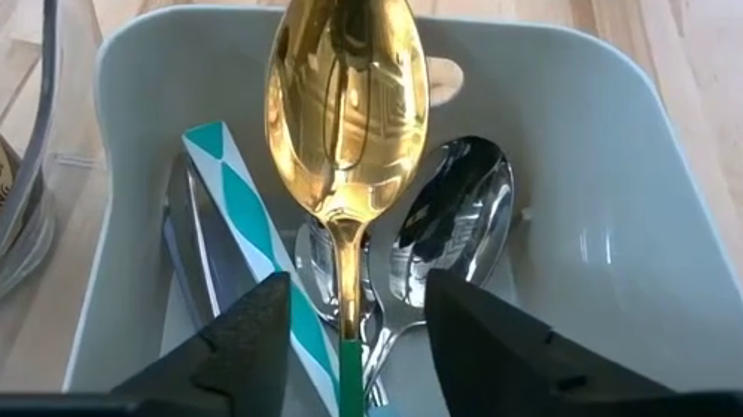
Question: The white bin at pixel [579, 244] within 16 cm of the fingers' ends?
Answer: Yep

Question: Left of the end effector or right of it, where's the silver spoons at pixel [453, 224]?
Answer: Easy: right.

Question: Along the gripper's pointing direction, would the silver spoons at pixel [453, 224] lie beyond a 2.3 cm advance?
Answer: Yep

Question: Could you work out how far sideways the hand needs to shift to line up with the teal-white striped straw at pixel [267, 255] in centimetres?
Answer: Close to 2.4 cm to the left.

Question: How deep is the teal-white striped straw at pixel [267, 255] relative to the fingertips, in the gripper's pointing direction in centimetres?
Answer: Still 2.8 cm.

